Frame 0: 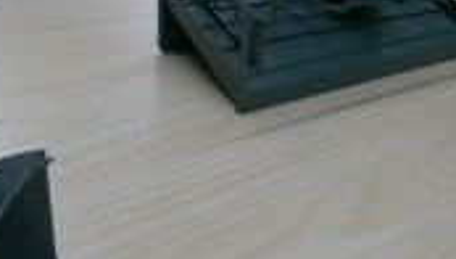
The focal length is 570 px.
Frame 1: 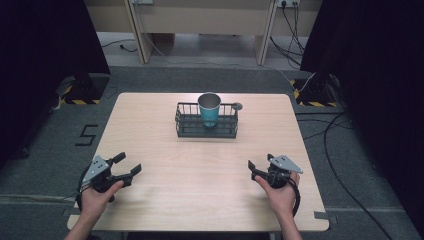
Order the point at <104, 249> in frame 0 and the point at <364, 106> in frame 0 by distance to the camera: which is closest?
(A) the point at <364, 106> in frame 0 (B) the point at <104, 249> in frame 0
(B) the point at <104, 249> in frame 0
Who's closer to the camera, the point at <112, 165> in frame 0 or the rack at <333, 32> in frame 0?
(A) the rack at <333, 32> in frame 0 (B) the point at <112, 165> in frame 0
(B) the point at <112, 165> in frame 0
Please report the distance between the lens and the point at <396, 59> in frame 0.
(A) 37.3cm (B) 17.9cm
(A) 37.3cm
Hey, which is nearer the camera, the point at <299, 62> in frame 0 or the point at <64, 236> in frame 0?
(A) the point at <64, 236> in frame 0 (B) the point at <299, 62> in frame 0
(A) the point at <64, 236> in frame 0
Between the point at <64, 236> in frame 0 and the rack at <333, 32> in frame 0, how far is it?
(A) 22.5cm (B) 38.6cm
(A) 22.5cm
